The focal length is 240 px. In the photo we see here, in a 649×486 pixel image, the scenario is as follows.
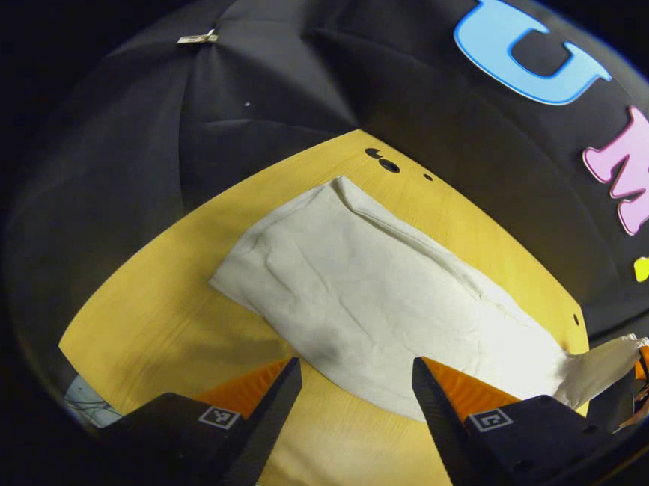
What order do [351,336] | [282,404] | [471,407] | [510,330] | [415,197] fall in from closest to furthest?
[471,407], [282,404], [351,336], [510,330], [415,197]

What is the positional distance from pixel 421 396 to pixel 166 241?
0.26 m

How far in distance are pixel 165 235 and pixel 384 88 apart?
0.56 m

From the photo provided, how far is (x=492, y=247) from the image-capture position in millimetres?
455

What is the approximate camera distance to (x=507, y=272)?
411mm

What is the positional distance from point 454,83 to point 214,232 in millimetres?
533

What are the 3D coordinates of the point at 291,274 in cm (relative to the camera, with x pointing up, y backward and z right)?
(-3.4, -22.8, -3.2)

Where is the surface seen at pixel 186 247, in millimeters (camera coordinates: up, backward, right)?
(-3, -208, -136)

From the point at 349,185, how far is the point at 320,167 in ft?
0.25

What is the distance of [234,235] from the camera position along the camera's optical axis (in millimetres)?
239

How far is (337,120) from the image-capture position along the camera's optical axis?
58.0 cm

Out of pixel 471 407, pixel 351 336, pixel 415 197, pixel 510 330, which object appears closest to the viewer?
pixel 471 407

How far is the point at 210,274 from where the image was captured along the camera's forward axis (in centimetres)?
20.1

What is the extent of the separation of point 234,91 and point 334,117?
0.28m

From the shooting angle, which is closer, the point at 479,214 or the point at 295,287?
the point at 295,287

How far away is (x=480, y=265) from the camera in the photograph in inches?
15.01

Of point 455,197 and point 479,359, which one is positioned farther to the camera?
point 455,197

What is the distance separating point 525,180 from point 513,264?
0.797ft

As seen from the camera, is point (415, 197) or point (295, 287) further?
point (415, 197)

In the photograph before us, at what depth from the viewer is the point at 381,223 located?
32.8cm

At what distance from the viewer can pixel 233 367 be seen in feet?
0.50

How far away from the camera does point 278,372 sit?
111 mm

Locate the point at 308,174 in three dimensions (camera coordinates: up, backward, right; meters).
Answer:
(0.122, -0.363, -0.027)
